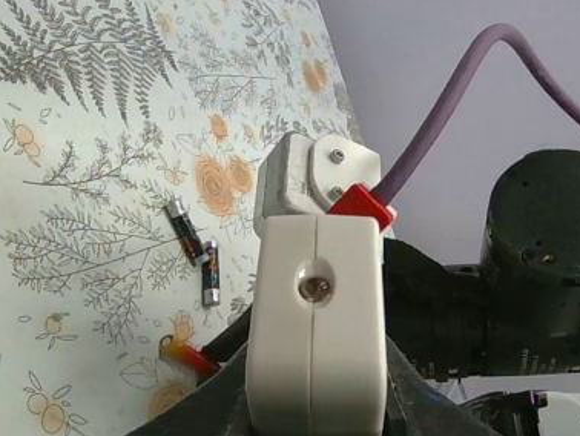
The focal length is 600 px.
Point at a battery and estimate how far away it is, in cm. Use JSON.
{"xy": [180, 220], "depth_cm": 37.0}
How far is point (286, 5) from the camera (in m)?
0.648
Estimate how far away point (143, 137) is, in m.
0.369
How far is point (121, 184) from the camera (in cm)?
34.0
